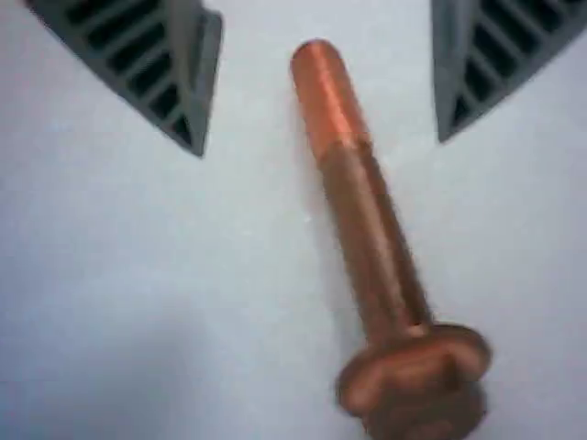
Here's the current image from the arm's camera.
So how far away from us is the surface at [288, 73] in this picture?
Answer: ~141 millimeters
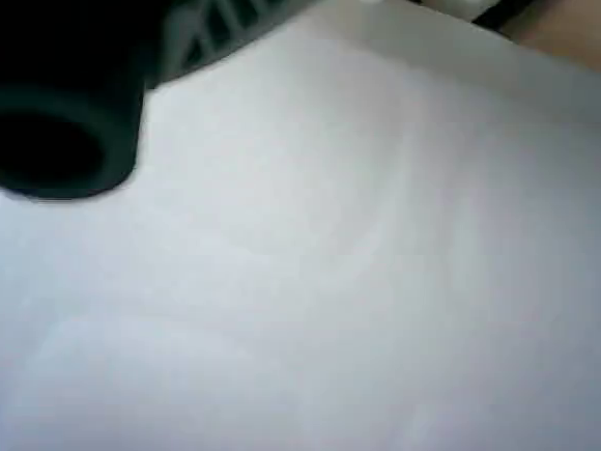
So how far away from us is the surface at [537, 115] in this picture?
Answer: ~201 millimeters
